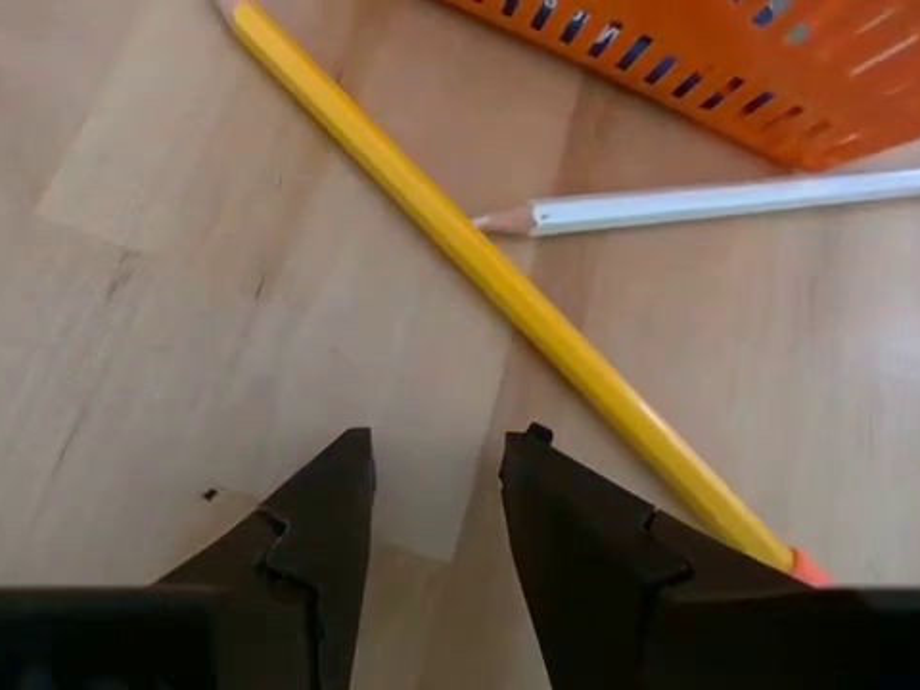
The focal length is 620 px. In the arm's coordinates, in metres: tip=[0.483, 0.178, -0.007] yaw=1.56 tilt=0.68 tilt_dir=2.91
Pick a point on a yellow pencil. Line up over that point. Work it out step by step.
Yellow pencil: pixel (514, 298)
Where the gripper would land: (448, 453)
Error right in the picture ~ 0.011 m
Error up in the picture ~ 0.028 m
Picture right, in the arm's axes = (cos(yaw), sin(yaw)) = (cos(1.56), sin(1.56)) = (0.011, 1.000)
Picture up, in the arm's axes = (-sin(yaw), cos(yaw)) = (-1.000, 0.011)
Move = error right * picture right + error up * picture up = 0.011 * (0.011, 1.000) + 0.028 * (-1.000, 0.011) = (-0.028, 0.011) m
New position = tip + move = (0.483, 0.178) + (-0.028, 0.011) = (0.455, 0.189) m
Distance to move = sqrt((-0.028)**2 + 0.011**2) = 0.030 m
Lined up to begin with (within 0.02 m)? 0.030 >= 0.02, so no
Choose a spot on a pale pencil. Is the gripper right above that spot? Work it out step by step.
Pale pencil: pixel (735, 198)
Where the gripper would land: (448, 453)
Error right in the picture ~ 0.061 m
Error up in the picture ~ 0.055 m
Picture right, in the arm's axes = (cos(yaw), sin(yaw)) = (cos(1.56), sin(1.56)) = (0.011, 1.000)
Picture up, in the arm's axes = (-sin(yaw), cos(yaw)) = (-1.000, 0.011)
Move = error right * picture right + error up * picture up = 0.061 * (0.011, 1.000) + 0.055 * (-1.000, 0.011) = (-0.054, 0.062) m
New position = tip + move = (0.483, 0.178) + (-0.054, 0.062) = (0.429, 0.240) m
Distance to move = sqrt((-0.054)**2 + 0.062**2) = 0.082 m
Lined up (within 0.02 m)? 0.082 >= 0.02, so no
